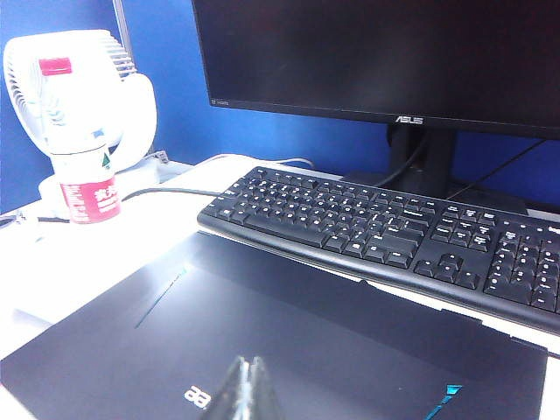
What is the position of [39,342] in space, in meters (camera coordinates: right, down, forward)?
(-0.200, 0.109, 0.326)

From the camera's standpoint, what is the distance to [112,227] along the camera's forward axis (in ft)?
1.693

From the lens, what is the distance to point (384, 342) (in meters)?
0.306

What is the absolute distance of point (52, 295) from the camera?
0.420m

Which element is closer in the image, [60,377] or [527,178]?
[60,377]

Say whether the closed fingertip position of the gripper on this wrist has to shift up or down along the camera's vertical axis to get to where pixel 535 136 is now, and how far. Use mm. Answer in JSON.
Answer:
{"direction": "up", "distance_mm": 106}

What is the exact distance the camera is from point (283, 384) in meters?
0.279

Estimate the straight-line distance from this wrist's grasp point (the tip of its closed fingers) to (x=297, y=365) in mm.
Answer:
212

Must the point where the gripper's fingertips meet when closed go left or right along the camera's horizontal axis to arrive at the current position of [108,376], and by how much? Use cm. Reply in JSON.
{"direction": "left", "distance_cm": 12.0}

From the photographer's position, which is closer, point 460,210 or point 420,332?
point 420,332

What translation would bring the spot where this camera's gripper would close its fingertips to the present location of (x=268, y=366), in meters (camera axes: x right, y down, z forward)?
(-0.003, 0.079, 0.198)

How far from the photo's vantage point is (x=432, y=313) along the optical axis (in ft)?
1.083

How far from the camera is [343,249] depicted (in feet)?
1.444

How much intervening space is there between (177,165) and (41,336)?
0.565 meters

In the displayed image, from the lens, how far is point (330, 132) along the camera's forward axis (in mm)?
660

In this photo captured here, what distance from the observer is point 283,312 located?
1.123ft

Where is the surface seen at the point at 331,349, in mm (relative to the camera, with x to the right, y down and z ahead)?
(35, 107, 303)

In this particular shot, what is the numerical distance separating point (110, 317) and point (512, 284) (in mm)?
363

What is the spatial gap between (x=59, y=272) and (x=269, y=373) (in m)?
0.305

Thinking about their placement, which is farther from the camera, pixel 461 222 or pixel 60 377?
pixel 461 222

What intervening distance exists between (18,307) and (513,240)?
0.524 metres

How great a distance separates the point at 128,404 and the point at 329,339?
0.492 ft

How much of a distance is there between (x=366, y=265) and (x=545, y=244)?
180mm

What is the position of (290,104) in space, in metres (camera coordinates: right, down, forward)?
(0.008, -0.137, 0.523)

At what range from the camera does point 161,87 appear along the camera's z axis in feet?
2.687
